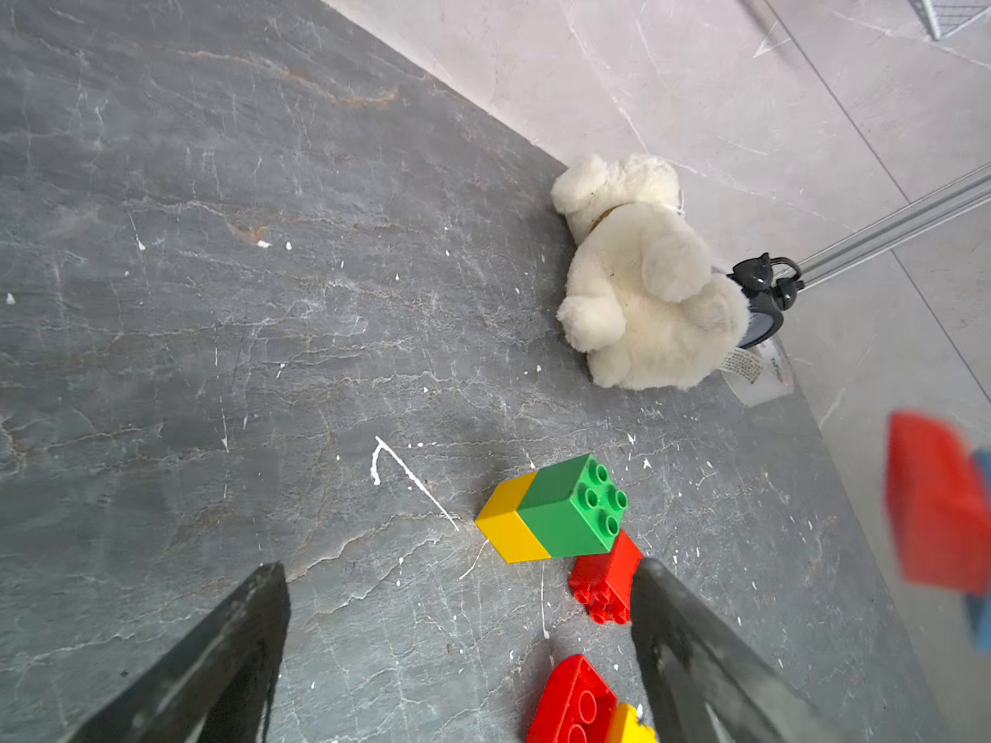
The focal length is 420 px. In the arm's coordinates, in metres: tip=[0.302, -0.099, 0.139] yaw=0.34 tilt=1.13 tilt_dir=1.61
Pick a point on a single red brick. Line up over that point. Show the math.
Single red brick: at (606, 582)
Spot straight below the gripper: (305, 615)
Offset right in the image ≈ 0.167 m
Offset up in the image ≈ 0.019 m
Image right, in the arm's axes = (cos(yaw), sin(yaw)) = (cos(0.34), sin(0.34)) = (0.943, 0.333)
Image up, in the arm's axes = (-sin(yaw), cos(yaw)) = (-0.333, 0.943)
Move = offset right × image right + offset up × image up = 0.167 × (0.943, 0.333) + 0.019 × (-0.333, 0.943) = (0.151, 0.074) m
Goal = tip + move = (0.302, -0.099) + (0.151, 0.074) = (0.453, -0.025) m
Distance to move = √(0.151² + 0.074²) = 0.168 m
Lined up before moving (within 0.02 m)? 0.168 ≥ 0.02, so no
